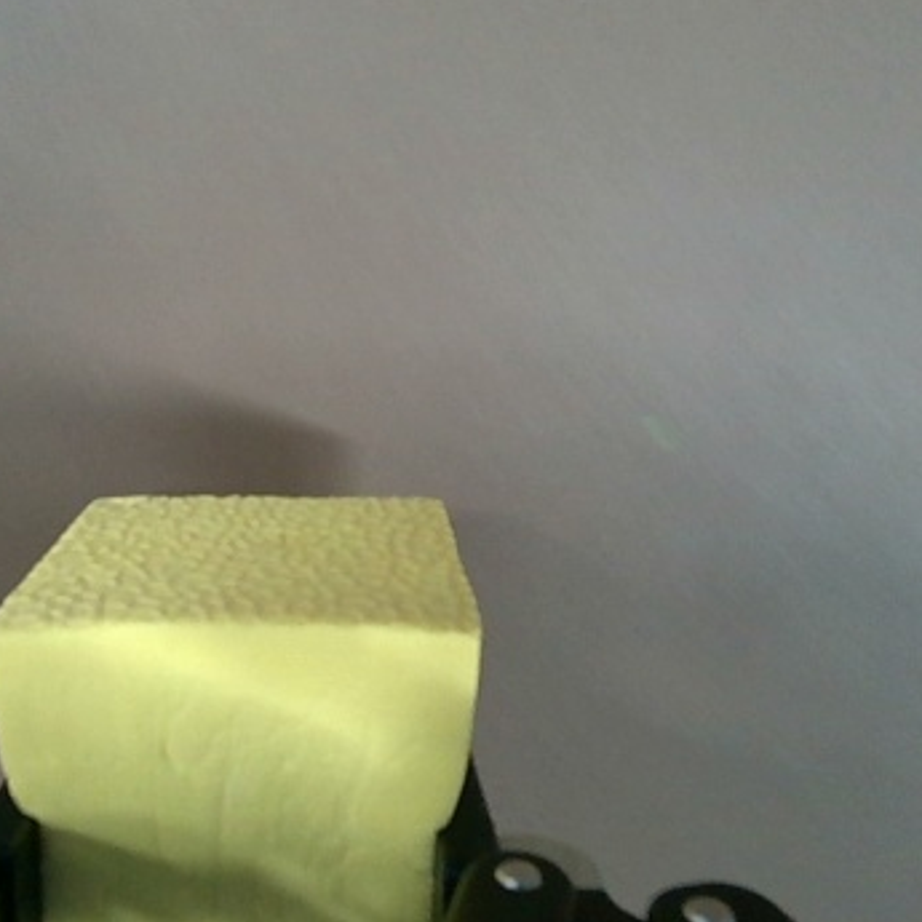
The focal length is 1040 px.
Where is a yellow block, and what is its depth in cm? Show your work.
Position in the image: (233, 680)
Edge pixels: (6, 775), (461, 775)
Size in pixels = 461 - 6 = 455 px
True size ≈ 5.6 cm
Distance = focal length * true size / size in pixels = 1040 * 5.6 / 455 = 12.8 cm
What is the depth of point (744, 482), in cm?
21.0
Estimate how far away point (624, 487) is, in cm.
21.0
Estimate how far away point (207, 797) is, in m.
0.13
